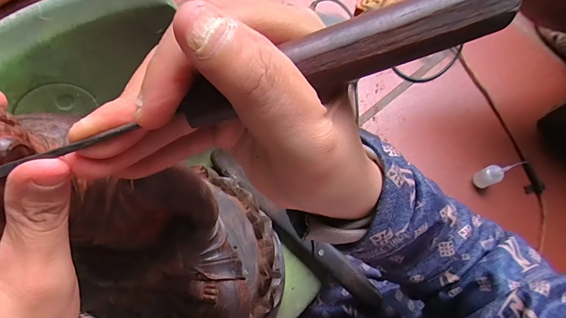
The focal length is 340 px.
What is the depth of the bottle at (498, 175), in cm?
65.6
